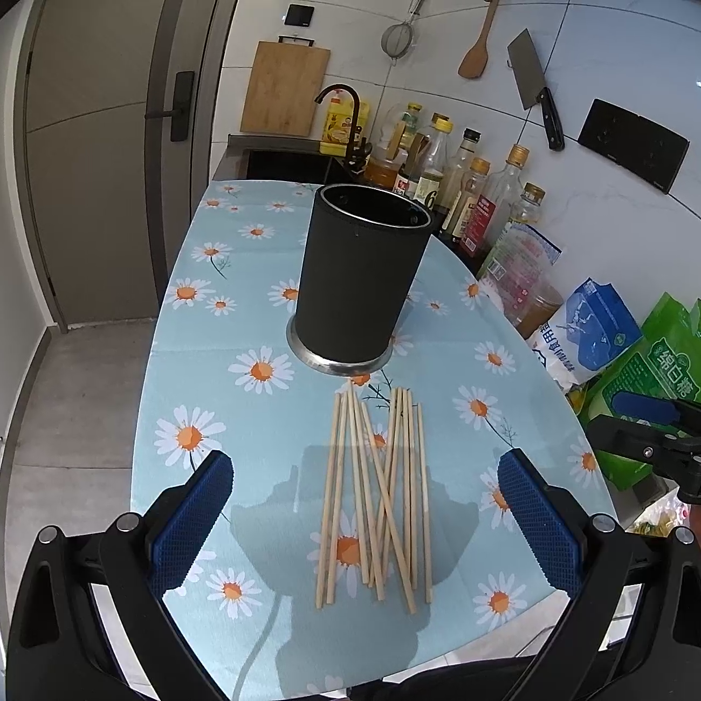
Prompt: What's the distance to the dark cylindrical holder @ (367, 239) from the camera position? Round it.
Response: Its depth is about 0.24 metres.

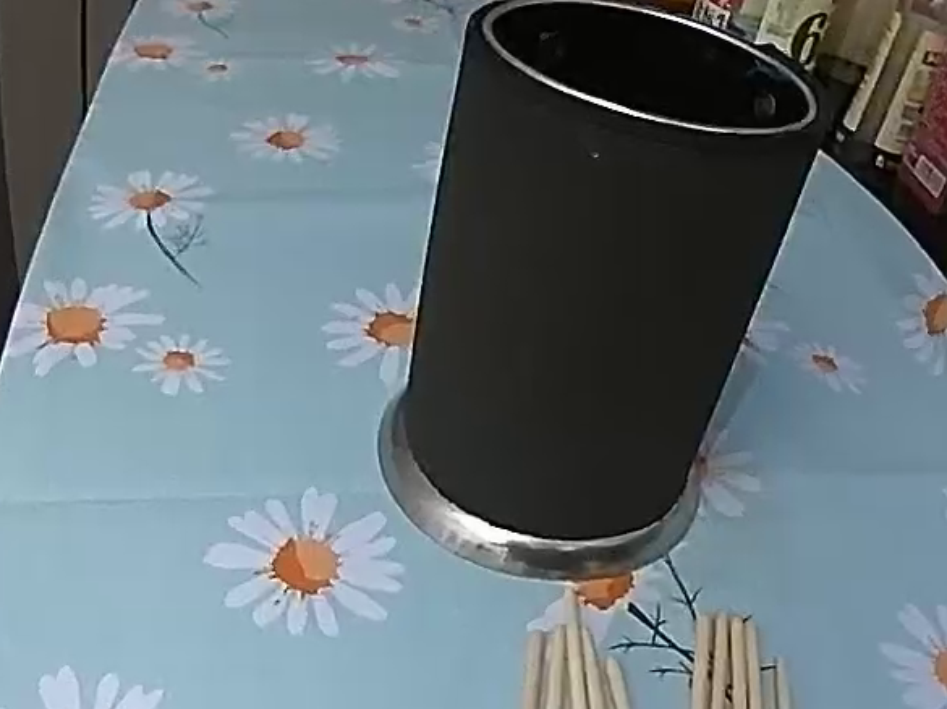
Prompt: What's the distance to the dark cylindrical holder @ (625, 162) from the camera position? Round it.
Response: Its depth is about 0.24 metres.

